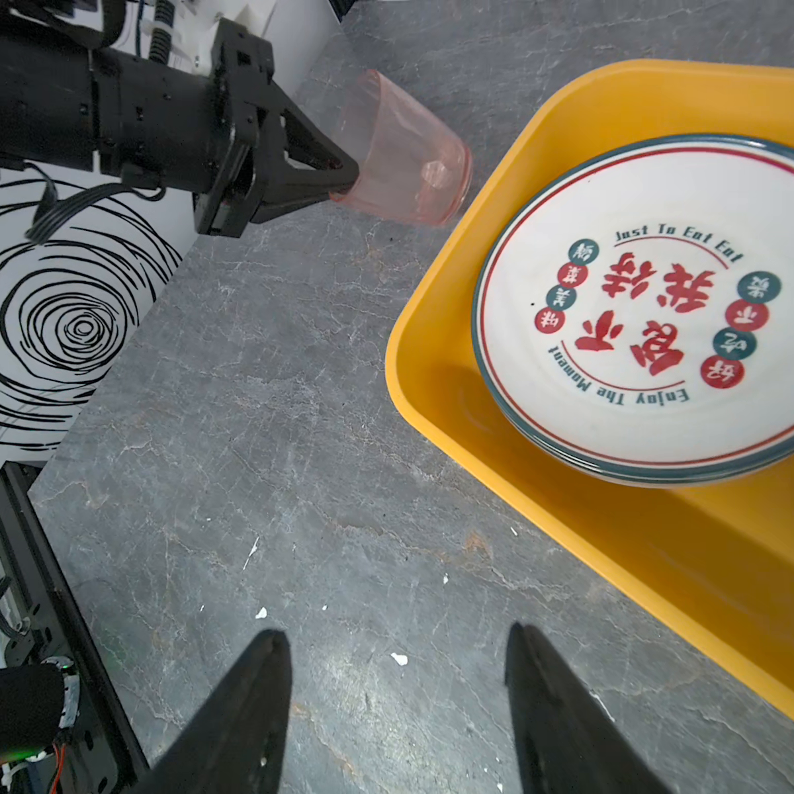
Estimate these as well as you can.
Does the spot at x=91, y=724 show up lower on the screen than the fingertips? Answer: Yes
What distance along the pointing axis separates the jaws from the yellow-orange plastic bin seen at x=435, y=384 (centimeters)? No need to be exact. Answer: 21 cm
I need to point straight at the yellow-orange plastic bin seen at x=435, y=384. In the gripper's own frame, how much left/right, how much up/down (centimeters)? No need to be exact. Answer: Right: 3 cm / down: 4 cm
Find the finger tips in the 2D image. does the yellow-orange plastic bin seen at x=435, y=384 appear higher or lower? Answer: Higher
